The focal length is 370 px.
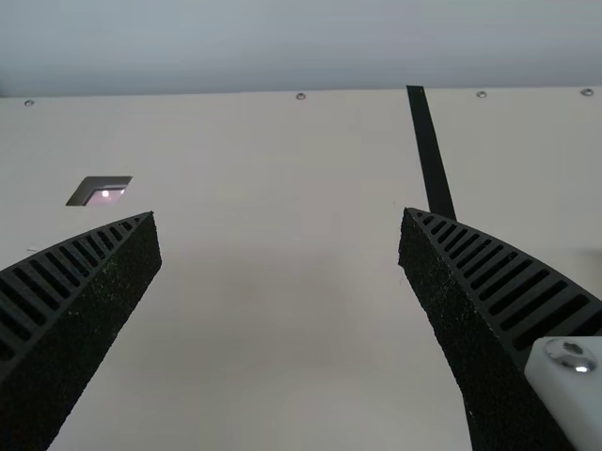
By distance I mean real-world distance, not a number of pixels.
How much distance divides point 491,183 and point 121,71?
1.918ft

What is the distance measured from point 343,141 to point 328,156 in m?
0.034

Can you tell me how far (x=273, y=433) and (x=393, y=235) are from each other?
20.5 cm

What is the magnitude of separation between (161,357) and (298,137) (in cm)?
30.6

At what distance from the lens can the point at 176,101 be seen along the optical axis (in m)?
0.561

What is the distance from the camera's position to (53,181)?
452 millimetres

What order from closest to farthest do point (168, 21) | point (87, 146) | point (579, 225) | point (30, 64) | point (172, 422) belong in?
point (172, 422) < point (579, 225) < point (87, 146) < point (168, 21) < point (30, 64)

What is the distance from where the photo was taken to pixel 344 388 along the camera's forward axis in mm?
272

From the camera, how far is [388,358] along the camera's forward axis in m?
0.285

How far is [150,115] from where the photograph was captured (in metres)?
0.539

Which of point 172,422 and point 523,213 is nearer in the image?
point 172,422

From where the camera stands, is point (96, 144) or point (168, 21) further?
point (168, 21)

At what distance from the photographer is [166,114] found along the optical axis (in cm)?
53.8

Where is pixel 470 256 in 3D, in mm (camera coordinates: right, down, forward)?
(42, 8, 92)

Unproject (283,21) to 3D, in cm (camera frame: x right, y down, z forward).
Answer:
(-2.7, -29.9, 53.8)

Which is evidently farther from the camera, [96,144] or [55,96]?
[55,96]

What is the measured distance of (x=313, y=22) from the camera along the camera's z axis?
535 millimetres

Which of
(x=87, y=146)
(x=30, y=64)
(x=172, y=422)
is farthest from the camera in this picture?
(x=30, y=64)

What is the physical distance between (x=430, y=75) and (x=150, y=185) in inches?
17.69

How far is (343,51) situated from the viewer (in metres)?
0.563

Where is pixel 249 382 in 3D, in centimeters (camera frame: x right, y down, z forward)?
(-3.9, 12.0, 27.9)

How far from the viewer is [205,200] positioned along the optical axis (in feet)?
1.354

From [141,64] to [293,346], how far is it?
533 millimetres
